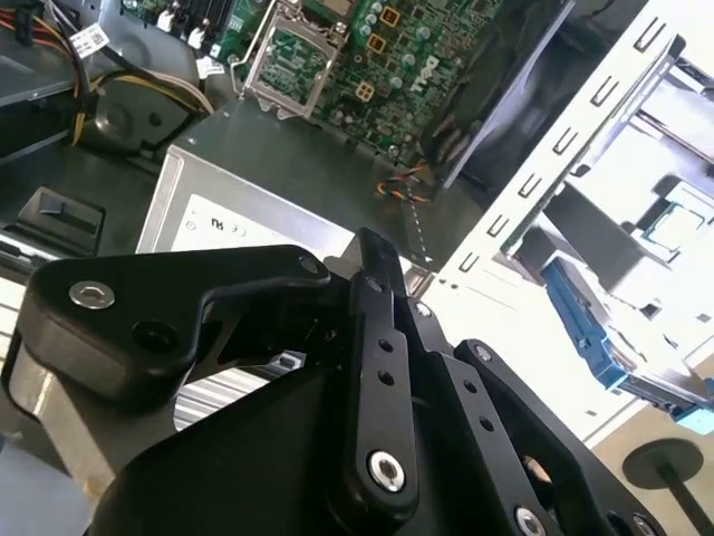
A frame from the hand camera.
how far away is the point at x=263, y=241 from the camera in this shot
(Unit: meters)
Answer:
0.224 meters
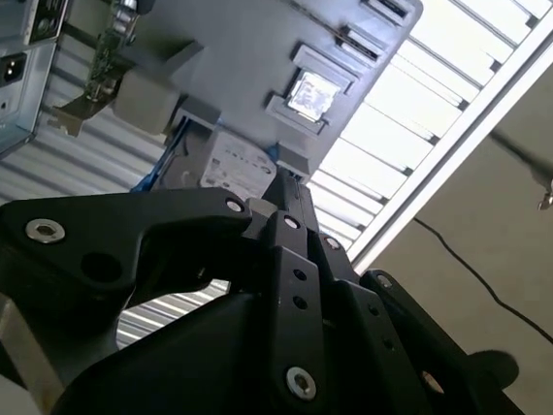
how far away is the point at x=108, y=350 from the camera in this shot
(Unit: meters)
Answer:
0.068 meters
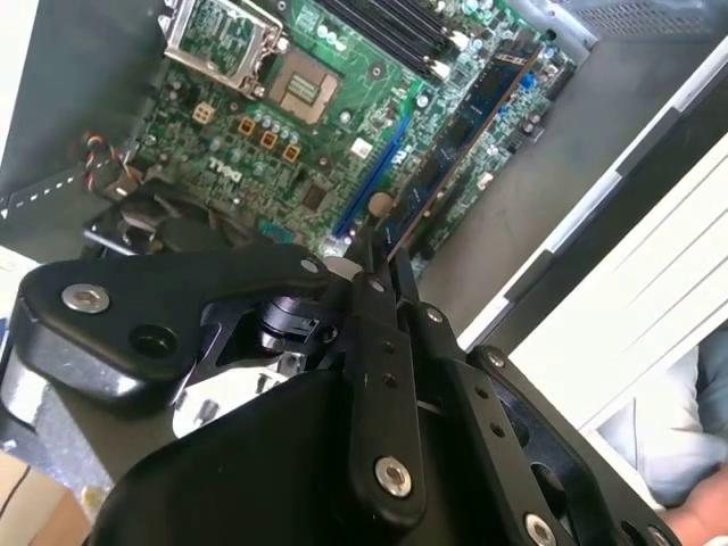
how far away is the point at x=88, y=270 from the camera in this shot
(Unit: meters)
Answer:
0.076 meters
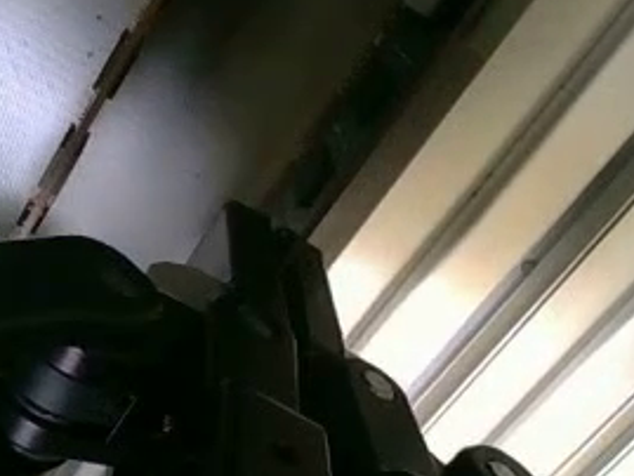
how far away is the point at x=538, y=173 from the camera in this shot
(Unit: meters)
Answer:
0.173 meters
